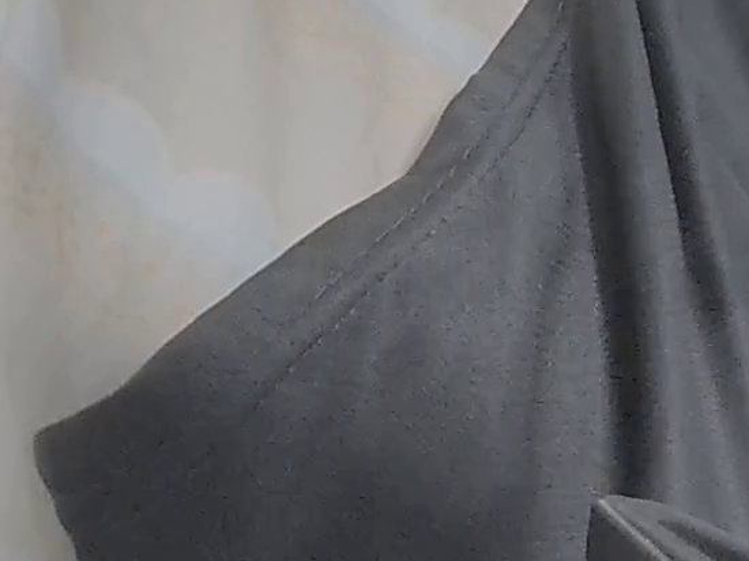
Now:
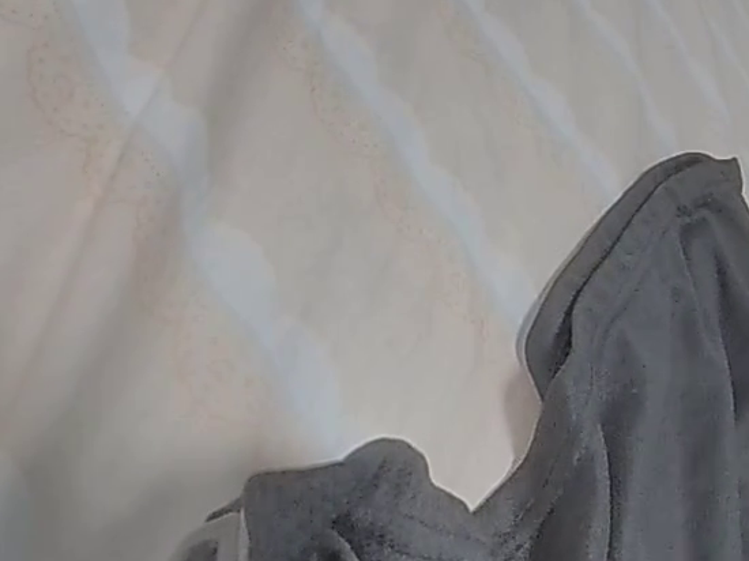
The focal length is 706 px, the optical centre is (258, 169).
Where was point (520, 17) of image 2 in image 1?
out of view
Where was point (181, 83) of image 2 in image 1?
out of view
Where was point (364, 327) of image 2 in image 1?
out of view
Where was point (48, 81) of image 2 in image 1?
out of view
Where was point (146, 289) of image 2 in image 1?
out of view
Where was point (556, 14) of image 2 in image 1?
out of view
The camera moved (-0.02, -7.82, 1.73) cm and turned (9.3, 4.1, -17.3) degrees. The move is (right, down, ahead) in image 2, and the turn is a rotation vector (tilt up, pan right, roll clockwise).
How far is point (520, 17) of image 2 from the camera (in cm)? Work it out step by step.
In image 1: out of view, so can't triangulate
Depth ≈ 26.8 cm
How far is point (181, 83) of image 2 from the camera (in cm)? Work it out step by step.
In image 1: out of view, so can't triangulate
Depth ≈ 17.0 cm
